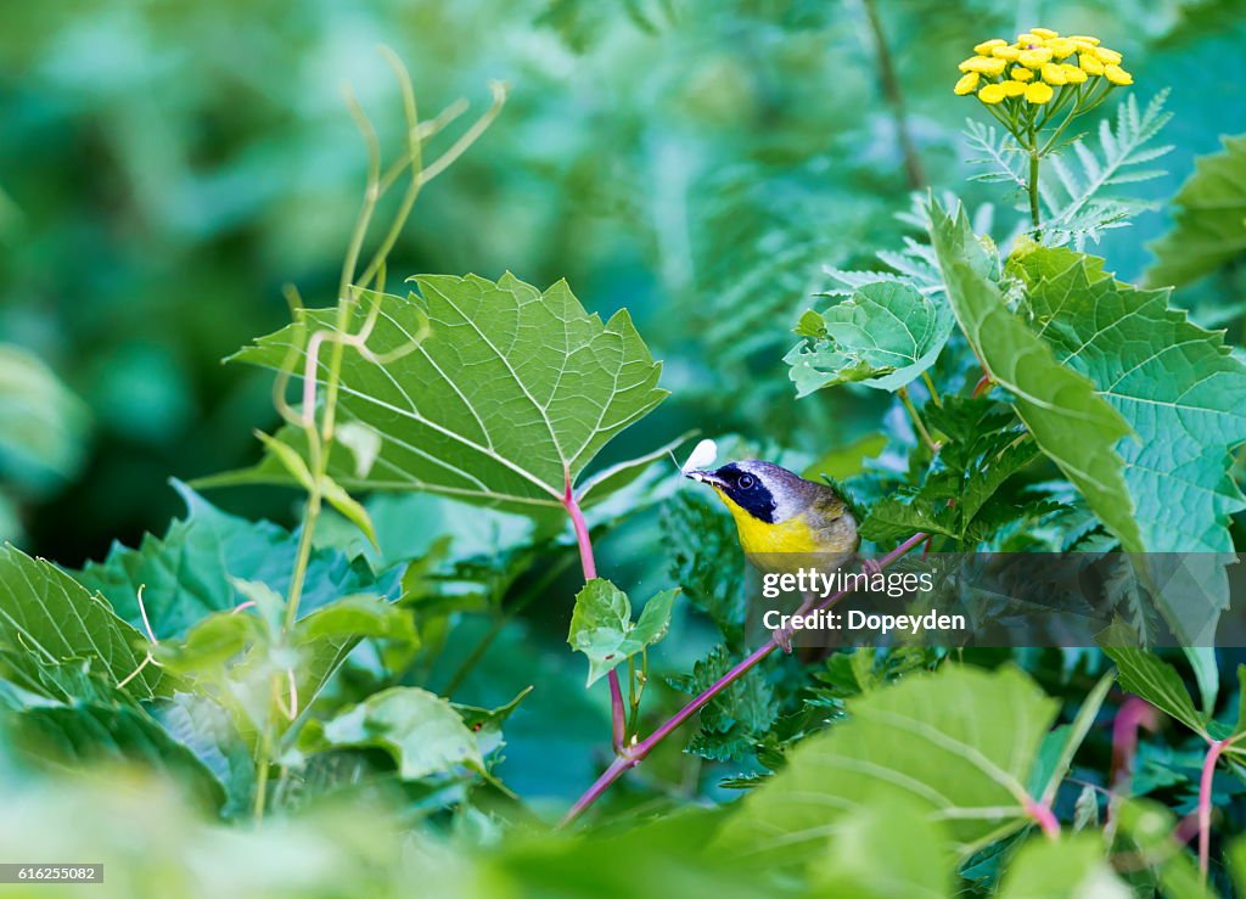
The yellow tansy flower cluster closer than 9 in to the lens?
Nope
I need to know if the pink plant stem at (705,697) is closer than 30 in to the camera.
Yep
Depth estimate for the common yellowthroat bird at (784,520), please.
~16.4 in
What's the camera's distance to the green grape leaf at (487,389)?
~15.8 in
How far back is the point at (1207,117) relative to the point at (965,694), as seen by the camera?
~9.5 in
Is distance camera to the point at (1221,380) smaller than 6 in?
Nope
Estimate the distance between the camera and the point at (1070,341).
~14.4 in
